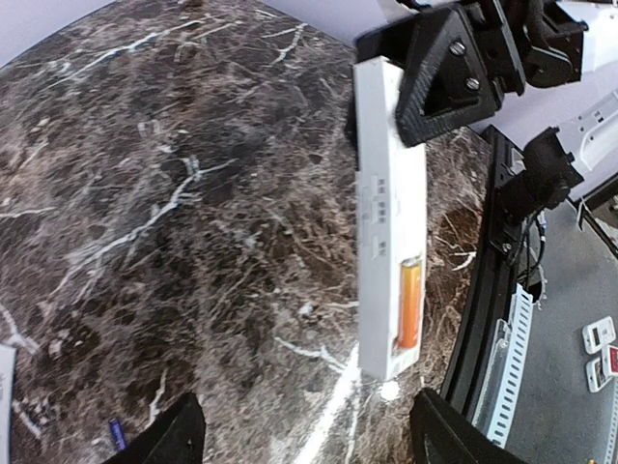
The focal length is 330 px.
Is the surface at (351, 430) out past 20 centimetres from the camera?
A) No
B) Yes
B
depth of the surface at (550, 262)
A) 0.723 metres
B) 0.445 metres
B
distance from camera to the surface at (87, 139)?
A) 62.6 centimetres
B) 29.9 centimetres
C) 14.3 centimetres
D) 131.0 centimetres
B
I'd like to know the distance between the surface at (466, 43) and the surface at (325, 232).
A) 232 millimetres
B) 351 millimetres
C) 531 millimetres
A
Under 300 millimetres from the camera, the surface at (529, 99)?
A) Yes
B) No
B
